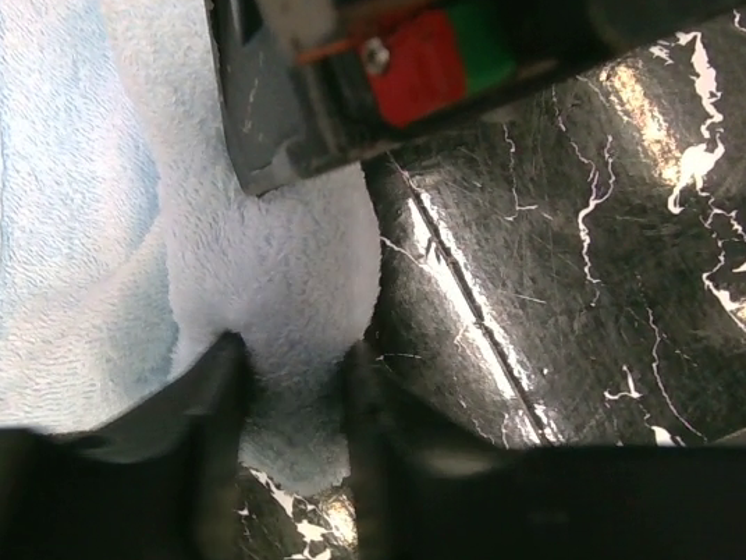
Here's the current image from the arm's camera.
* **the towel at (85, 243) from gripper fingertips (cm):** 7.3
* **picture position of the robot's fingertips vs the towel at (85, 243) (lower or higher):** lower
